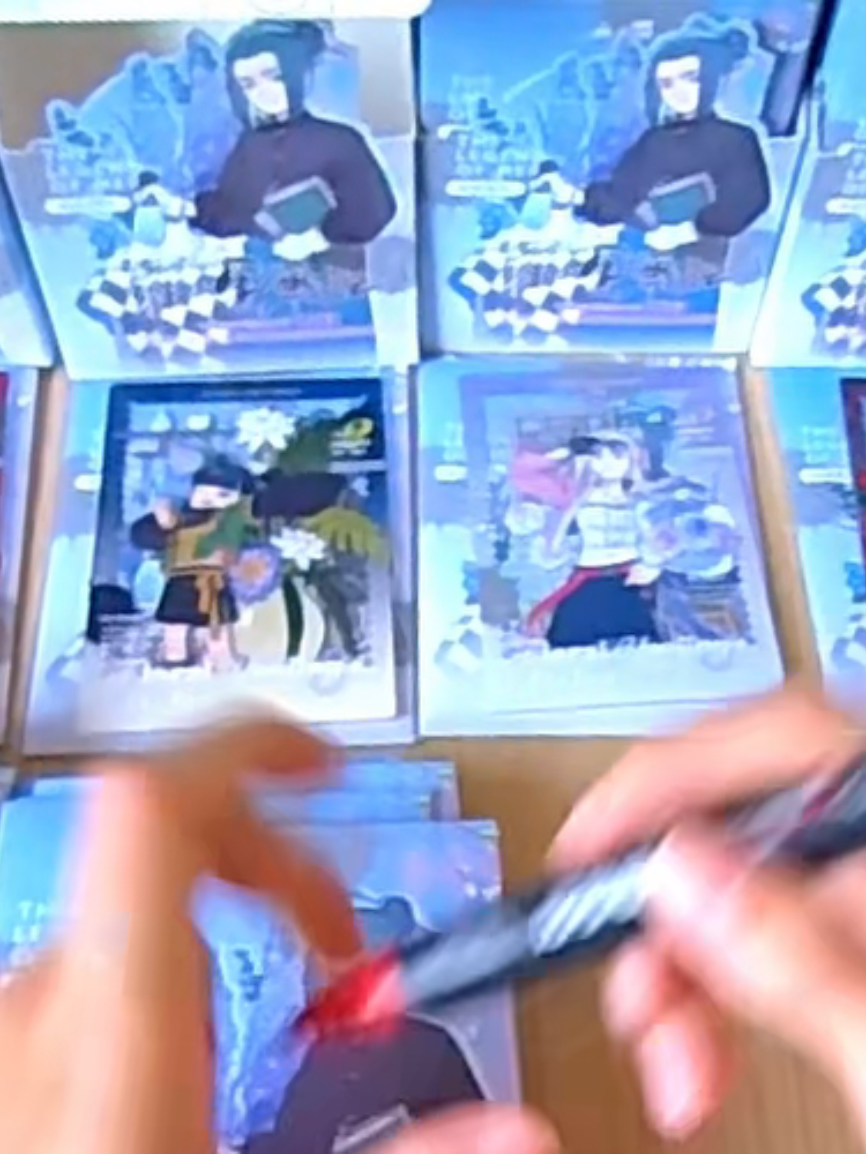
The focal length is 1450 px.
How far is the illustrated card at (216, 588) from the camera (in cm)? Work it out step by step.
Edges: (44, 556), (408, 556)
Physical size ~ 11.3 cm
Apparent size = 408 - 44 = 364 px
Distance from the camera = focal length * physical size / apparent size = 1450 * 11.3 / 364 = 45.0 cm
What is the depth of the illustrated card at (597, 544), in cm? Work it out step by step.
Edges: (597, 357), (597, 736)
Physical size ~ 12.1 cm
Apparent size = 736 - 357 = 379 px
Distance from the camera = focal length * physical size / apparent size = 1450 * 12.1 / 379 = 46.3 cm
